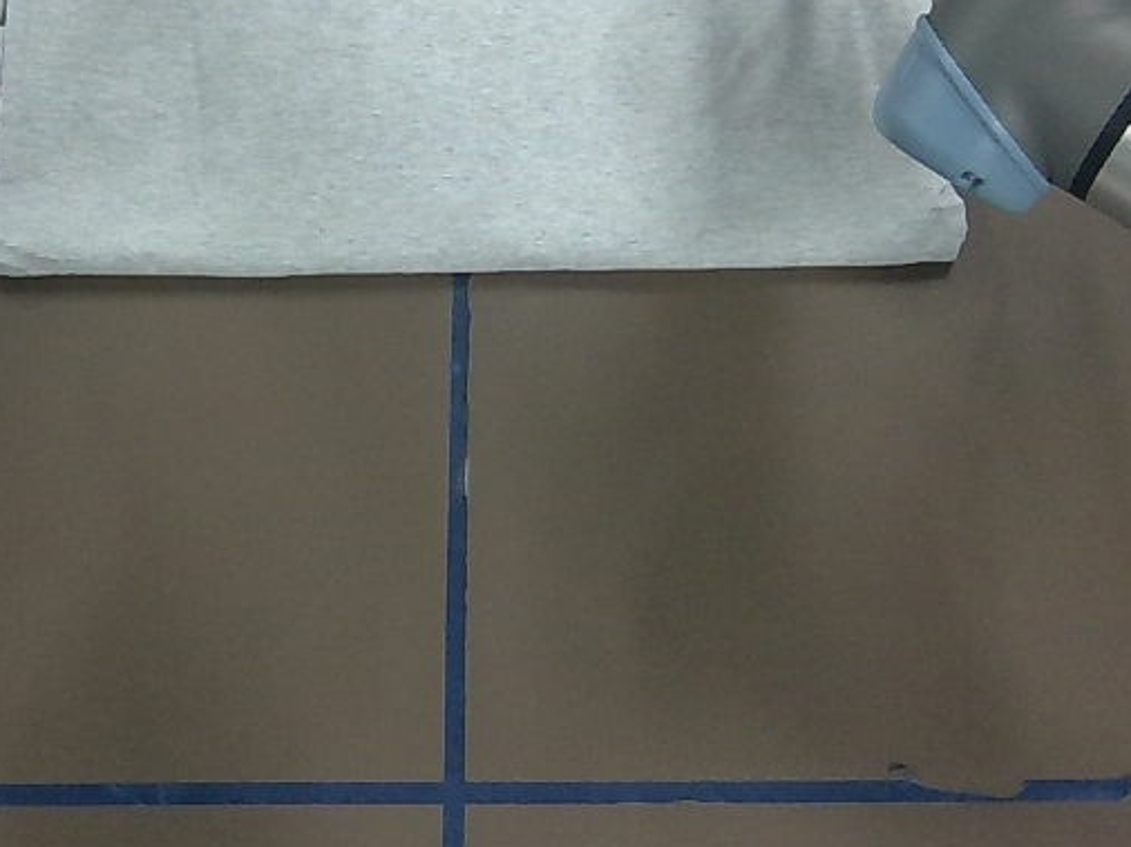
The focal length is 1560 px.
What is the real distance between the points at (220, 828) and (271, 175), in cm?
33.8
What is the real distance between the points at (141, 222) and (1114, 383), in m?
0.526
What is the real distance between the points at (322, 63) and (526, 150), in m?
0.128
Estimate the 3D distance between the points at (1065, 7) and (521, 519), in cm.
38.0
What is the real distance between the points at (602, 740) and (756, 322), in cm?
23.3
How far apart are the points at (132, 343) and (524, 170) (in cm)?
23.1
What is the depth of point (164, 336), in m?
0.837
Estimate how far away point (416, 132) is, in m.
0.876
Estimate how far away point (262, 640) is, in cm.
78.5
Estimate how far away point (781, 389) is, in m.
0.831
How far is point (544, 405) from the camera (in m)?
0.826
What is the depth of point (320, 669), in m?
0.781
